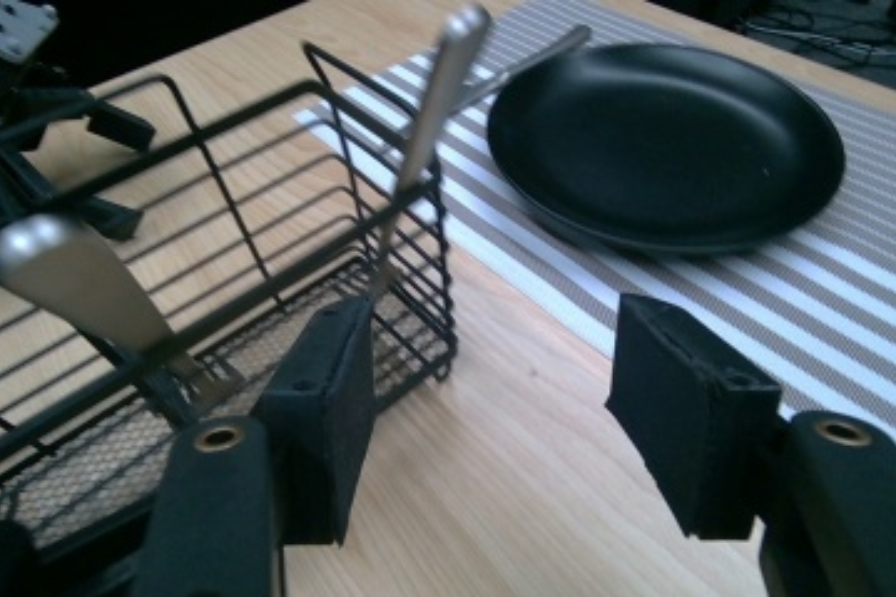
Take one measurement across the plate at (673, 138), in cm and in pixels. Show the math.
Physical span ≈ 20.5 cm
Edge pixels: (489, 123), (841, 173)
Span in the image = √((841 - 489)² + (173 - 123)²) = 356 px
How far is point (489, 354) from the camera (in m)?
0.273
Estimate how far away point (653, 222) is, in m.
0.308
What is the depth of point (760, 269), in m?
0.295
